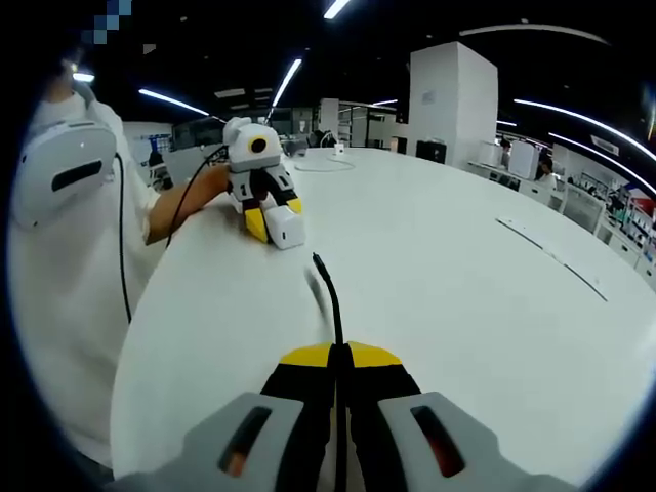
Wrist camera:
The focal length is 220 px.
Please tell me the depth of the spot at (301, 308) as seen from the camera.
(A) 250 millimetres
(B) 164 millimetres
(B) 164 millimetres
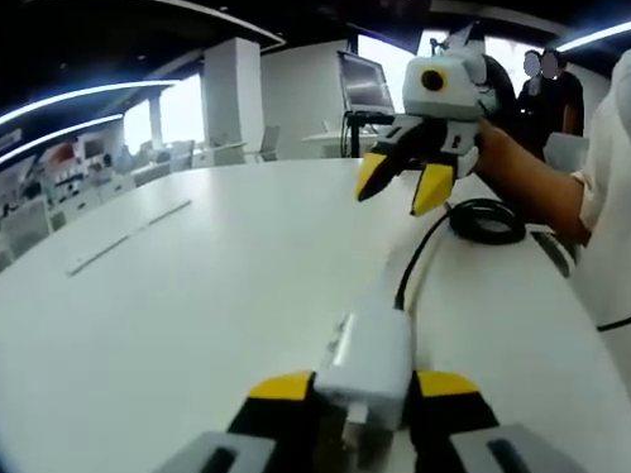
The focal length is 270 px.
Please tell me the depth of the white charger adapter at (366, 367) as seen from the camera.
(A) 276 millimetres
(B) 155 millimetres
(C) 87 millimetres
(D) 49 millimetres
(C) 87 millimetres
